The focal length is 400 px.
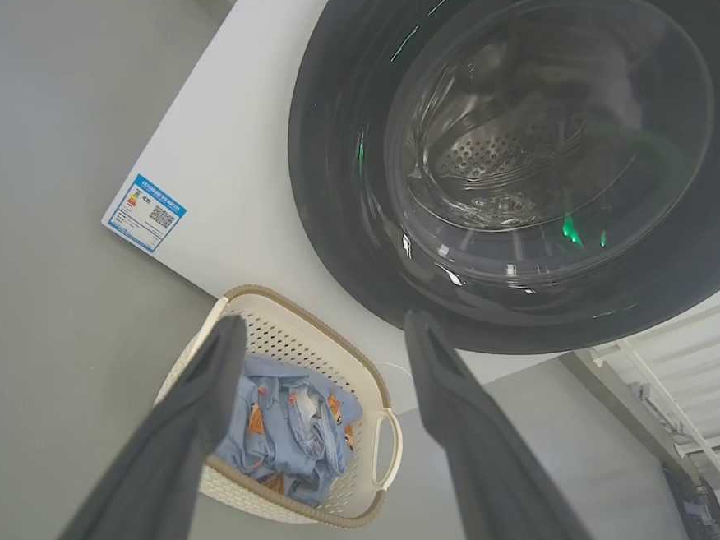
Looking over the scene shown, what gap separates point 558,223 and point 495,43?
8.93 inches

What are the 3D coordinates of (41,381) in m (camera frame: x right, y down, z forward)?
(-0.331, 0.117, 0.403)

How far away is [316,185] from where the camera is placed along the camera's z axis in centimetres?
40.5

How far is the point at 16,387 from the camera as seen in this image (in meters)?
0.38

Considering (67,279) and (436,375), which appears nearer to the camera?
(436,375)

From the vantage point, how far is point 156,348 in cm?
51.3

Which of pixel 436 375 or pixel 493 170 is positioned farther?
pixel 493 170

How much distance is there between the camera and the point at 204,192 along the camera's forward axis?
18.00 inches

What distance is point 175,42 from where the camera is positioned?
0.87 meters

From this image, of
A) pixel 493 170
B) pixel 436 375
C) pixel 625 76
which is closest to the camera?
pixel 436 375

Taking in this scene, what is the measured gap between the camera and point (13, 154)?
0.49 m

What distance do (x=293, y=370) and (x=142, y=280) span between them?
0.795 ft

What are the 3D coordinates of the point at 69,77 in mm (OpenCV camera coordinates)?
(-471, -312, 611)

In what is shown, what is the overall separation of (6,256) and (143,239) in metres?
0.15

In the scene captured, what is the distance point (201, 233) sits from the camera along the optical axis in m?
0.50

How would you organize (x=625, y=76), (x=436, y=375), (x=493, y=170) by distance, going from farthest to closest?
(x=493, y=170) > (x=625, y=76) > (x=436, y=375)

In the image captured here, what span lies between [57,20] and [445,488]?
3.621 ft

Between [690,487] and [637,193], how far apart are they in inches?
109.03

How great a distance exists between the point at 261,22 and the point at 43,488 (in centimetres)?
47.2

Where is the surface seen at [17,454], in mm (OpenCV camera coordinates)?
(-322, 174, 362)

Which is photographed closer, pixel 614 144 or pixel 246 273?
pixel 614 144

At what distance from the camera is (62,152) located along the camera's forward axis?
0.54 m

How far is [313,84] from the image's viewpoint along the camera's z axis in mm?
341
